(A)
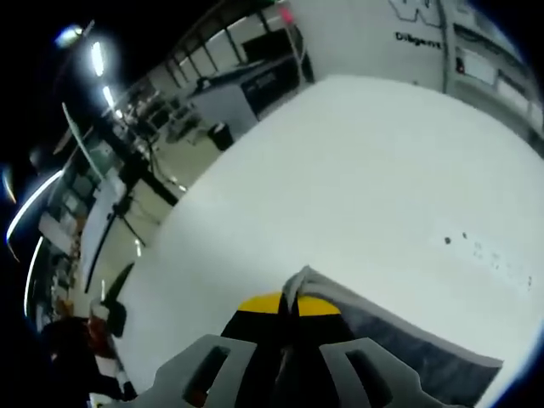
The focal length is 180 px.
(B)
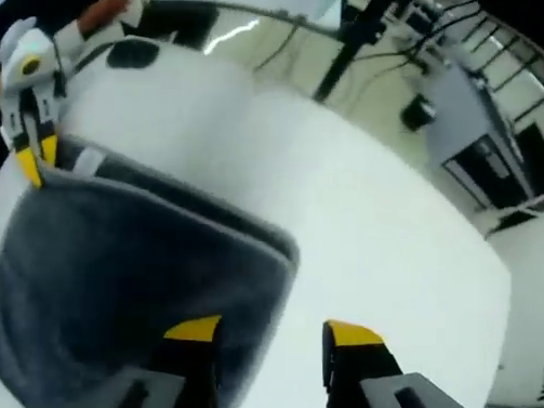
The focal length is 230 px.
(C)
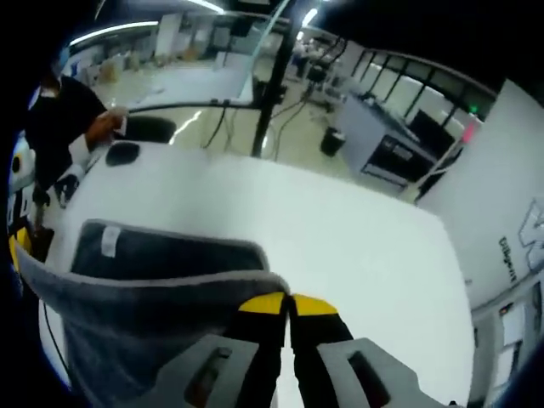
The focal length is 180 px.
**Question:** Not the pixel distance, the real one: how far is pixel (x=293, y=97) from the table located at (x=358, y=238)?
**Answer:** The table located at (x=358, y=238) lies at a distance from pixel (x=293, y=97) of about 3.406 m.

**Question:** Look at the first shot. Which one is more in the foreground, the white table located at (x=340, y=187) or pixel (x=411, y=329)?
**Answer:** Of the white table located at (x=340, y=187) and pixel (x=411, y=329), the lower depth value goes to pixel (x=411, y=329).

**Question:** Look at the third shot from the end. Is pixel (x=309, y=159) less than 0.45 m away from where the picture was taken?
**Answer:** Yes.

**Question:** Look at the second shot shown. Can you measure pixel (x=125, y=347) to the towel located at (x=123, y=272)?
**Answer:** The Euclidean distance from pixel (x=125, y=347) to the towel located at (x=123, y=272) measures 0.073 m.

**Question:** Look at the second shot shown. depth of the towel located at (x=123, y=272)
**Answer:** The estimated depth of the towel located at (x=123, y=272) from the camera is 0.171 m.

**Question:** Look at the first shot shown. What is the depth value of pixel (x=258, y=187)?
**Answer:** The estimated depth of pixel (x=258, y=187) from the camera is 0.302 m.

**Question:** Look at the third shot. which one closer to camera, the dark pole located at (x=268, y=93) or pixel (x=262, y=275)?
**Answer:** Of the dark pole located at (x=268, y=93) and pixel (x=262, y=275), the shallower in depth is pixel (x=262, y=275).

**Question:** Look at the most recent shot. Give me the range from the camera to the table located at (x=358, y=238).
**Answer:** The estimated depth of the table located at (x=358, y=238) from the camera is 0.336 m.

